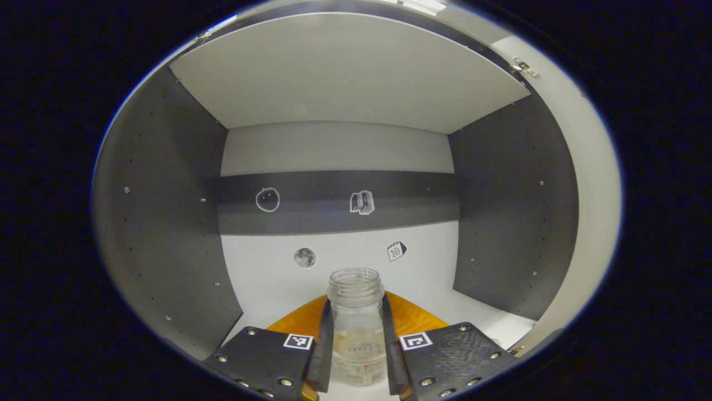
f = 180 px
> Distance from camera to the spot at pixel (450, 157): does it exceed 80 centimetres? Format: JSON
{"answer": false}
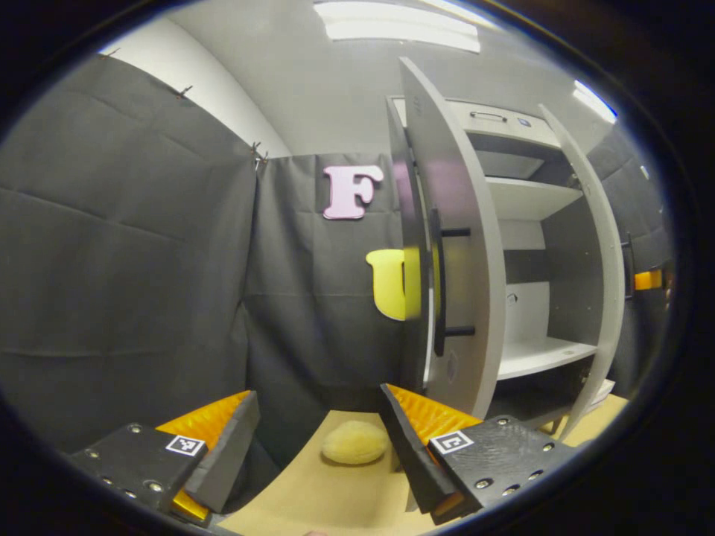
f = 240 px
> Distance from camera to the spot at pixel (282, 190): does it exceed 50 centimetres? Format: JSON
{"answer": true}
